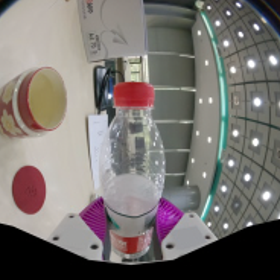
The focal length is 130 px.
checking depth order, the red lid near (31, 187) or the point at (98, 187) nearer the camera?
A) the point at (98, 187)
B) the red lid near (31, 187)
B)
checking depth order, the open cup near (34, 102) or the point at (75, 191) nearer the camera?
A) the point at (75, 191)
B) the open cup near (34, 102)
B)
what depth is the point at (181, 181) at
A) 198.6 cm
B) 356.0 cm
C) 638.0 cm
C)
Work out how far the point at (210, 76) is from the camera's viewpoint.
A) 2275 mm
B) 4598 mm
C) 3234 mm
C)
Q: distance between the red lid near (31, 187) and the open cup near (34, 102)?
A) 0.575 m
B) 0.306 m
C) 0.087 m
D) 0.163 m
D)
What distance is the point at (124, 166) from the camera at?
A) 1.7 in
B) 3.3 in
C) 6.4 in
B)
